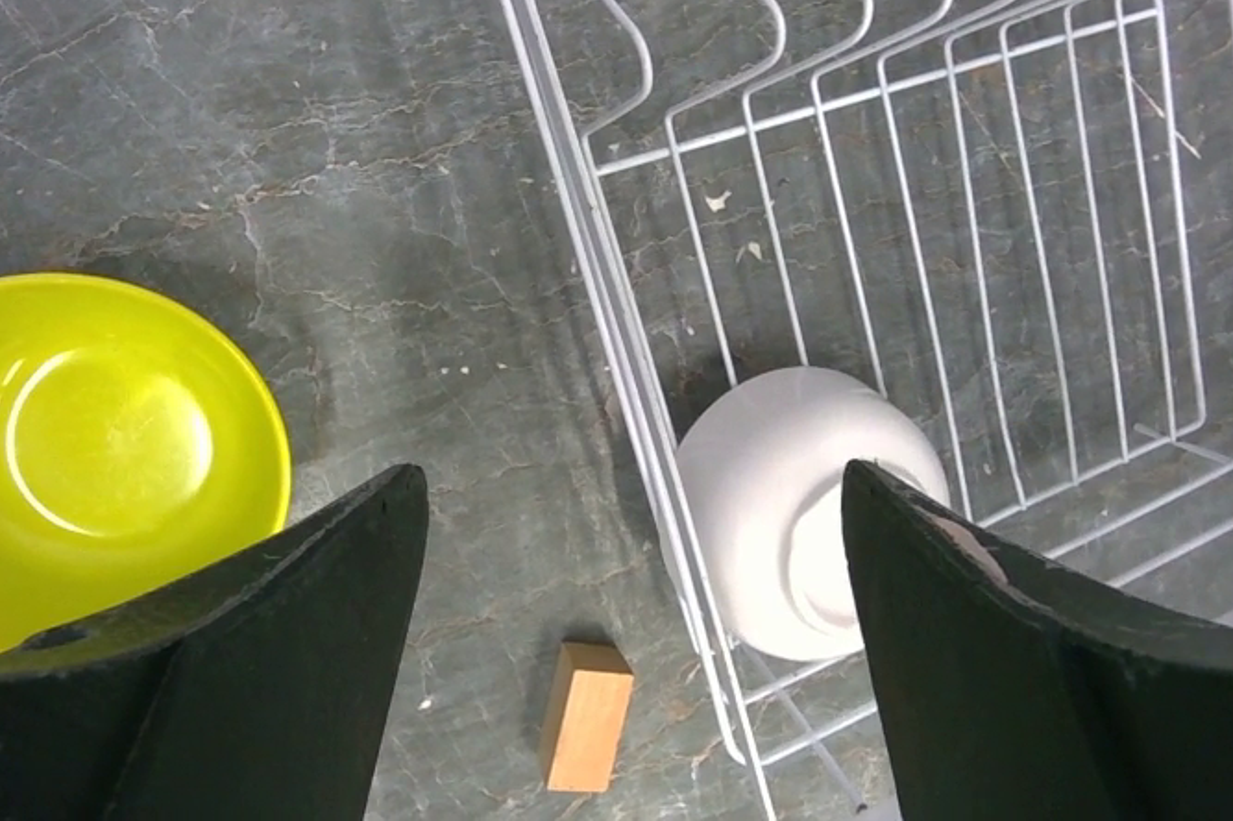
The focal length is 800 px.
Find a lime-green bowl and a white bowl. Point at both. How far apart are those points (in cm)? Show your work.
Lime-green bowl: pixel (71, 459), depth ≈ 25.5 cm
White bowl: pixel (799, 422), depth ≈ 26.8 cm
Gap across the image ≈ 23.7 cm
Depth gap = 26.8 - 25.5 = 1.3 cm
Distance = √(gap across the image² + depth gap²) = √(23.7² + 1.3²) = 23.7 cm
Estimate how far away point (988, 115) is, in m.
0.35
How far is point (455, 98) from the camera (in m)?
0.28
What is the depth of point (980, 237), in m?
0.35
